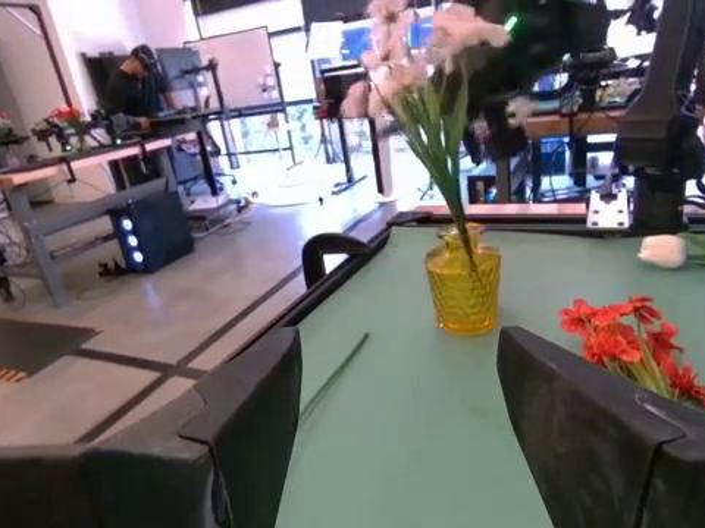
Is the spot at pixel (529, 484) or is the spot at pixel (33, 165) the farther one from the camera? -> The spot at pixel (33, 165).
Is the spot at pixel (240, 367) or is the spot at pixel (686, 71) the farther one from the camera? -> The spot at pixel (686, 71).
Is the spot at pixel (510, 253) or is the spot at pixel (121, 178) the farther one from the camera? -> The spot at pixel (121, 178).
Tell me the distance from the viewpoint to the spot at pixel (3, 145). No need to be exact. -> About 292cm.
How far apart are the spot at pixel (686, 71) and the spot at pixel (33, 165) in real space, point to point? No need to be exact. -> About 331cm.
